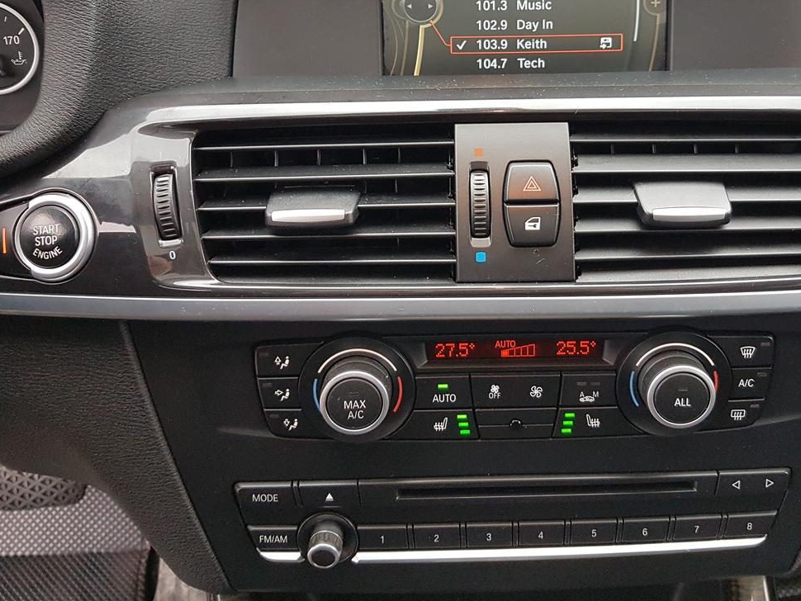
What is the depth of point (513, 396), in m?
0.318
